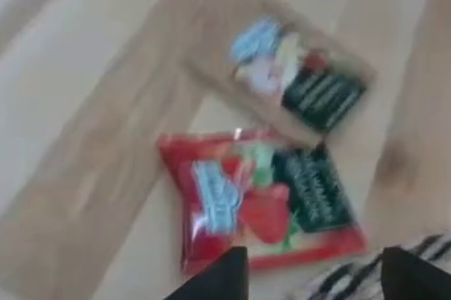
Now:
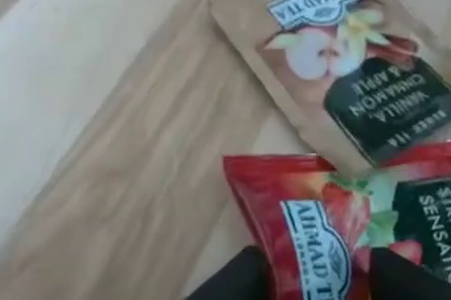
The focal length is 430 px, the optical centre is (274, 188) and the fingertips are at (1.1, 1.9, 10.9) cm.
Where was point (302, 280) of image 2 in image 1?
[204, 203]
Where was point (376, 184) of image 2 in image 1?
[261, 150]
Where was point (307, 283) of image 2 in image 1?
[208, 204]
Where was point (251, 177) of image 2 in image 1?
[177, 147]
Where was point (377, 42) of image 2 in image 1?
[302, 55]
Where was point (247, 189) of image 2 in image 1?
[174, 154]
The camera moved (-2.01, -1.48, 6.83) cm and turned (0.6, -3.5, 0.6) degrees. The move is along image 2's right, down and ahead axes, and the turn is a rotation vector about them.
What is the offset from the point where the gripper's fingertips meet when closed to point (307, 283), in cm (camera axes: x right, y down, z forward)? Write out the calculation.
In image 1: (208, 204)
Lens distortion: small
Corrected for the turn = (208, 204) rotated by (-0.6, 3.5, -0.6) degrees = (235, 209)
Parallax in y = 209 - 283 = -74 px
Pixels from centre = 209 - 188 = 21 px
Depth = (focal length * move down - pixels from centre * move ahead) / parallax = (430 * (-1.48) - 21 * 6.83) / (-74) = (-636.4 - 143.43) / (-74) = -779.83 / (-74) = 10.5 cm
Right of the camera = (x - centre x) * depth / focal length = (307 - 274) * 10.5 / 430 = 0.8 cm
Down from the camera = (y - centre y) * depth / focal length = (283 - 188) * 10.5 / 430 = 2.3 cm
Offset = (right, down, depth) - fingertips = (0.8, 2.3, 10.5) - (1.1, 1.9, 10.9) = (-0.3, 0.4, -0.4) cm
Between the fingers? yes
